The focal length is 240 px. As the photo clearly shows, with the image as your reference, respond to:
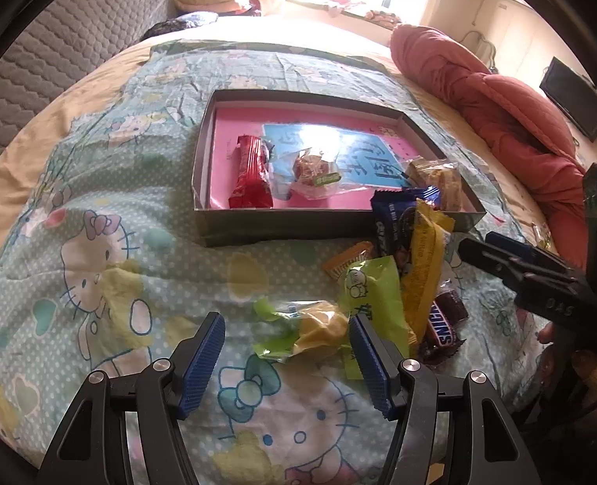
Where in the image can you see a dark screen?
(572,100)

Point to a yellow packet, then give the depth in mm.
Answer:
[427, 268], 137 mm

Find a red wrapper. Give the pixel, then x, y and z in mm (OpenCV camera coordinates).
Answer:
(251, 170), at (-34, -53, 169)

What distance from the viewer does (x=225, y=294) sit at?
14.2 cm

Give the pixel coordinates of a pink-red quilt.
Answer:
[490, 104]

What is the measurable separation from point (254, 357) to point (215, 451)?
0.06 metres

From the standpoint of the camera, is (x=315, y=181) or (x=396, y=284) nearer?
(x=396, y=284)

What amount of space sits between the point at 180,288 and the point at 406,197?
160 mm

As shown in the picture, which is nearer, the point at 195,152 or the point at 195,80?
the point at 195,152

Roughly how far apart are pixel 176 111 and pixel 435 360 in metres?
0.39

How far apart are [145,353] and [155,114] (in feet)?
0.99

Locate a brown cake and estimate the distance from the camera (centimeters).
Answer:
(439,178), 21.8 centimeters

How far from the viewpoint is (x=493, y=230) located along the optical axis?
0.26m

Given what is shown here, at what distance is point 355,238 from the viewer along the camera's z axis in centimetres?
19.3

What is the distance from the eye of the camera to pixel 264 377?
0.390 ft

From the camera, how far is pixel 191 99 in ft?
0.95

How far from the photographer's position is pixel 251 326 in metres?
0.14

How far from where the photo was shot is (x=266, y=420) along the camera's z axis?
10.3 centimetres

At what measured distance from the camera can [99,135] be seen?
20.1 centimetres

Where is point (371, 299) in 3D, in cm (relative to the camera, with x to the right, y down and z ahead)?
(4.4, 3.4, 13.8)

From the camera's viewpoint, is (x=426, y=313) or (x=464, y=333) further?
(x=464, y=333)

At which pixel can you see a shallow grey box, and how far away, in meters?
[279, 225], 0.165 meters

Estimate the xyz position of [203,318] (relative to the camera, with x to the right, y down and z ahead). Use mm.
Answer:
(-57, 45, 131)
